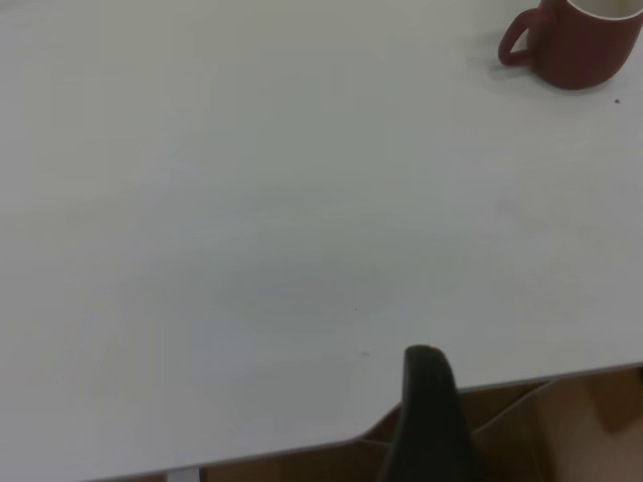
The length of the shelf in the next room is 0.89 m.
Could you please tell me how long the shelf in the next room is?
It is 0.89 m.
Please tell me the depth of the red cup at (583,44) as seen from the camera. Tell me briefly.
About 53.4 centimetres from the camera.
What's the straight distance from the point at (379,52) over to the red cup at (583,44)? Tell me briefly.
Looks like 18.7 centimetres.
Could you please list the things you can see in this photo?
A white tabletop, a mug, a dark blurry gripper finger and a brown area beyond the table's edge are in view.
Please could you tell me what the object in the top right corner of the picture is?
It is a dark red mug with a handle.
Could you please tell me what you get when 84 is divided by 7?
84 divided by 7 is 12.
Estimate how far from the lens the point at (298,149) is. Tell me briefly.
Close to 56.1 centimetres.
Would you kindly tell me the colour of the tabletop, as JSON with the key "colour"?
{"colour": "white"}
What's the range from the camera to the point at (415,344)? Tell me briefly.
Roughly 47.7 centimetres.
